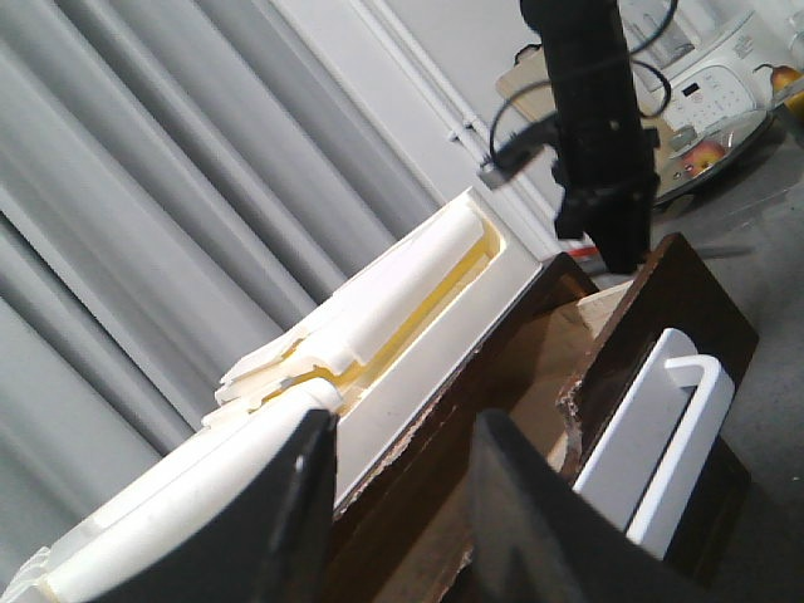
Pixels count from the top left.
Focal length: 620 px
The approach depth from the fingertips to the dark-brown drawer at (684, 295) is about 8.0 inches.
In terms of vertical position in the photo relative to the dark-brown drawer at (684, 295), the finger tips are further down.
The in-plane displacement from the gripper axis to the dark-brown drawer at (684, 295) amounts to 5.9 inches right and 2.1 inches down.
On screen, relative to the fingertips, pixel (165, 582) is lower.
